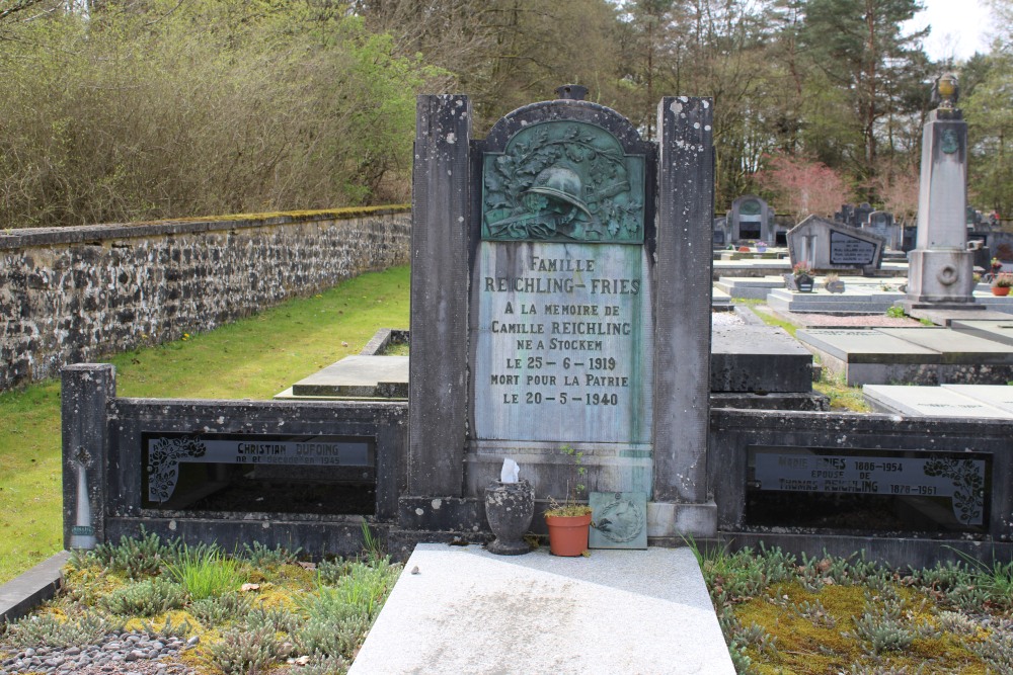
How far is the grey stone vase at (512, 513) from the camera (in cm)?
473.8
